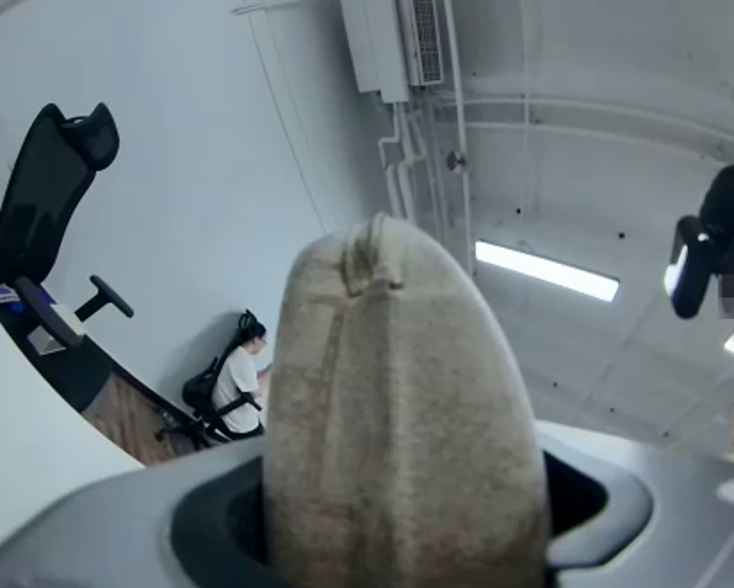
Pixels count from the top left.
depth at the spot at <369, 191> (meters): 2.638
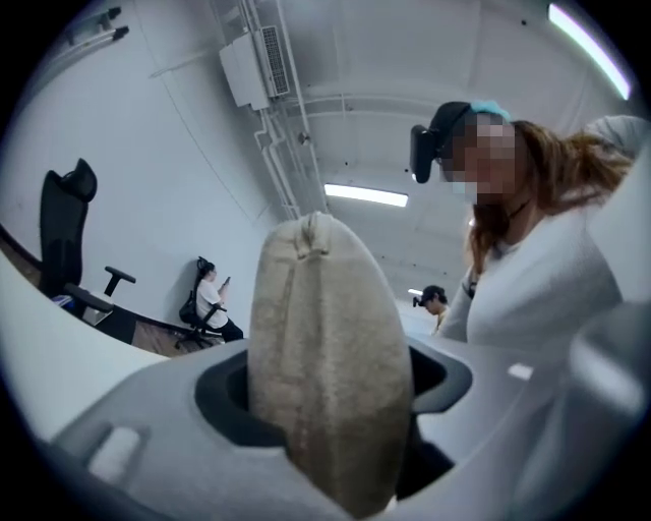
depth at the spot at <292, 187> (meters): 2.771
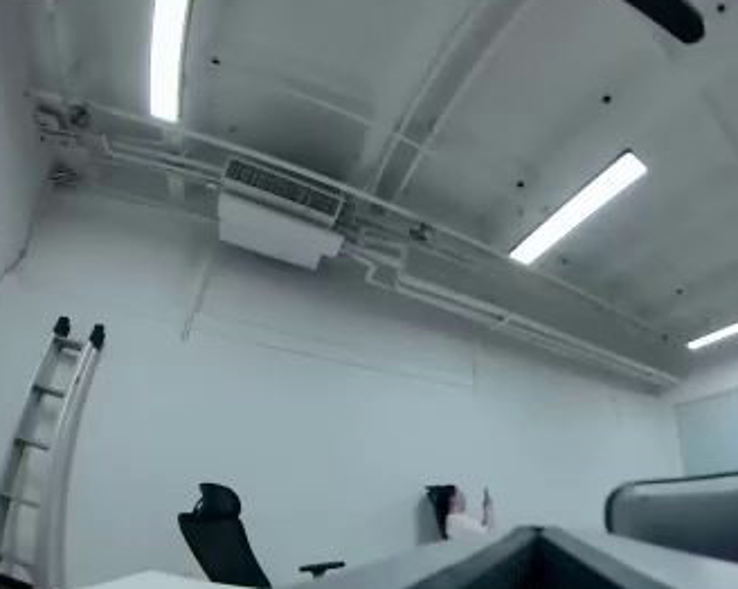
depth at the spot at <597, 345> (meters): 3.406
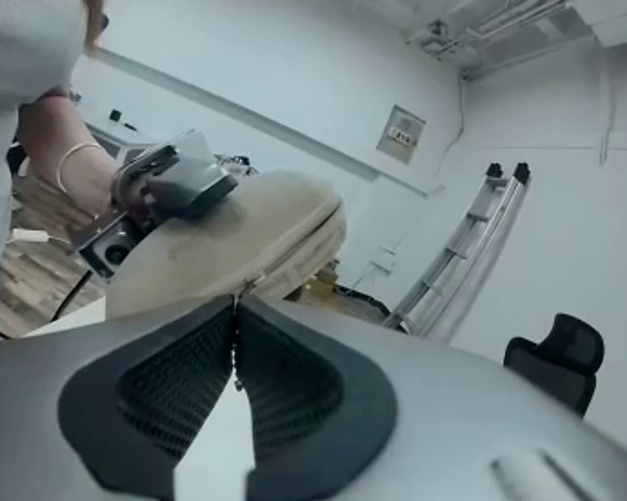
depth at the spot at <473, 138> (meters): 2.662
